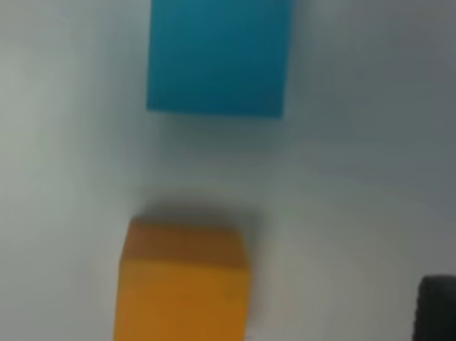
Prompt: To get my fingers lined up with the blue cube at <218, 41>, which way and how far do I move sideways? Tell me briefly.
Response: Should be 20 millimeters to the right.

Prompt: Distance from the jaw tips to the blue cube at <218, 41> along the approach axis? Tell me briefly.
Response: About 90 millimeters, forward only.

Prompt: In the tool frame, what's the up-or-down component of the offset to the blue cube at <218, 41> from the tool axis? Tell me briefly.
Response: Roughly 23 millimeters up.

